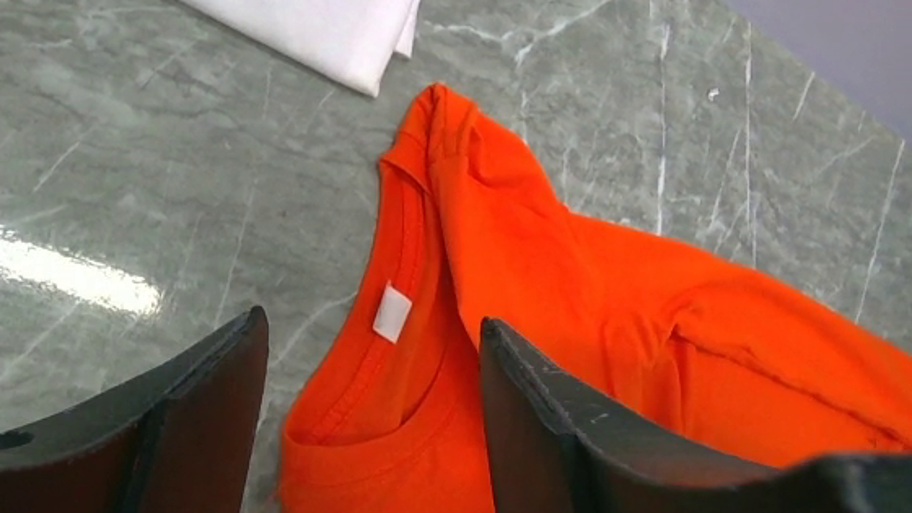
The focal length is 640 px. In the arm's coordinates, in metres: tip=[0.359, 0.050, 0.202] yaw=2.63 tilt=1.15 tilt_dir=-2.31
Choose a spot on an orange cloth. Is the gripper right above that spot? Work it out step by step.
Orange cloth: at (683, 333)
Going straight down, the gripper lands at: (216, 360)
Gap right in the picture ~ 0.313 m
Gap up in the picture ~ 0.029 m
Picture right, in the arm's axes = (cos(yaw), sin(yaw)) = (cos(2.63), sin(2.63)) = (-0.872, 0.490)
Picture up, in the arm's axes = (-sin(yaw), cos(yaw)) = (-0.490, -0.872)
Move = gap right * picture right + gap up * picture up = 0.313 * (-0.872, 0.490) + 0.029 * (-0.490, -0.872) = (-0.287, 0.128) m
Goal = tip + move = (0.359, 0.050) + (-0.287, 0.128) = (0.072, 0.178) m
Length of the move = sqrt((-0.287)**2 + 0.128**2) = 0.314 m
Lined up (within 0.02 m)? 0.314 >= 0.02, so no
